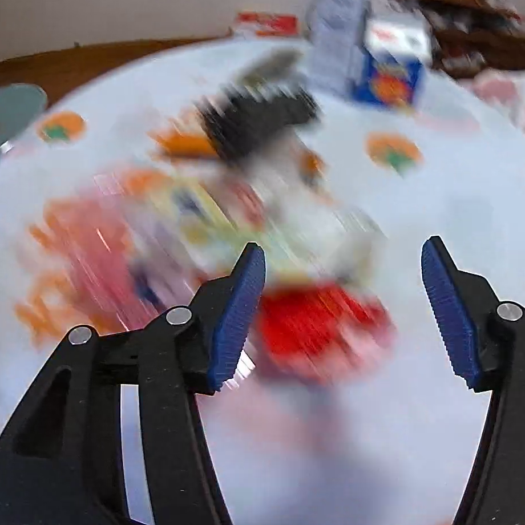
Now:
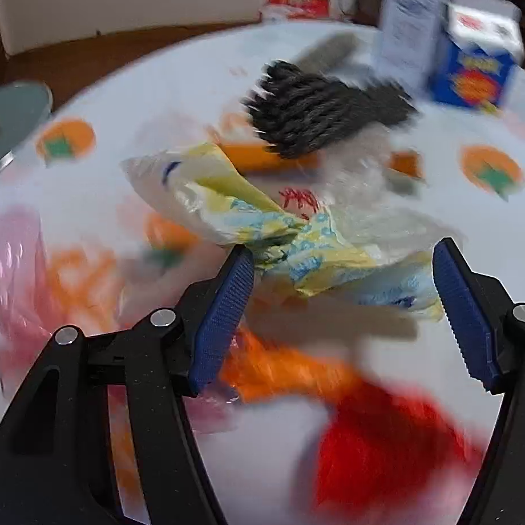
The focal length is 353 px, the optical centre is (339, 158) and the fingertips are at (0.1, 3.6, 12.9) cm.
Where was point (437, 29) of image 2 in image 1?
[357, 42]
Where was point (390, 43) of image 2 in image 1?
[320, 55]
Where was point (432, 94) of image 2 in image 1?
[354, 95]
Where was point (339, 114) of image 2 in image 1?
[263, 117]
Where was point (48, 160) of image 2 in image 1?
[48, 141]
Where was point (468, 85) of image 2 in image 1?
[384, 87]
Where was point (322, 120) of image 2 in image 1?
[251, 123]
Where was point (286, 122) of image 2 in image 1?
[227, 127]
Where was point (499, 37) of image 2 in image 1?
[409, 47]
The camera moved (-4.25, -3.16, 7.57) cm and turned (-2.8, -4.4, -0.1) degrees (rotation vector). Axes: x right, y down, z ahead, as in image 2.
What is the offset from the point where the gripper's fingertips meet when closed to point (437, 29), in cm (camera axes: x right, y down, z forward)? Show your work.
Same point in image 1: (357, 42)
Lens distortion: too large to triangulate
Estimated depth ≈ 31.6 cm
Right of the camera ≈ 9.6 cm
Down from the camera ≈ -12.4 cm
Offset = (right, down, depth) - fingertips = (9.6, -12.4, 31.6) - (0.1, 3.6, 12.9) = (9.5, -16.0, 18.7) cm
Between the fingers? no
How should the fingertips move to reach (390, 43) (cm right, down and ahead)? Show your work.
Same point in image 1: (320, 55)
Lens distortion: too large to triangulate
Estimated depth ≈ 33.5 cm
Right of the camera ≈ 5.1 cm
Down from the camera ≈ -11.4 cm
Offset = (right, down, depth) - fingertips = (5.1, -11.4, 33.5) - (0.1, 3.6, 12.9) = (5.0, -15.0, 20.6) cm
Between the fingers? no
